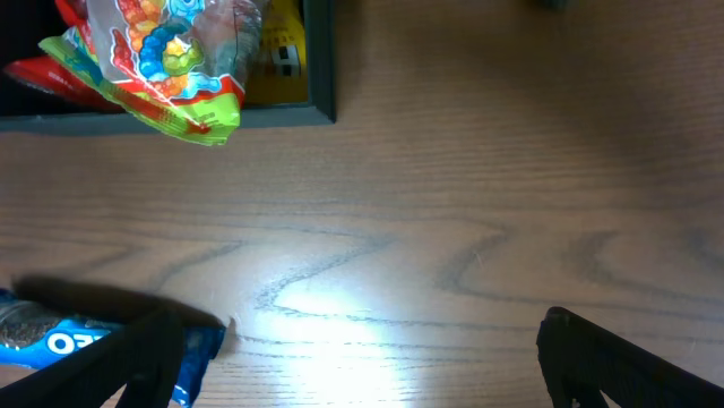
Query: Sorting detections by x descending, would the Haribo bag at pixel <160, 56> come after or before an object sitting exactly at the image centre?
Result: After.
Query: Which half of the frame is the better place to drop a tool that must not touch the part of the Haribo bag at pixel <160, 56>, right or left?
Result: Right.
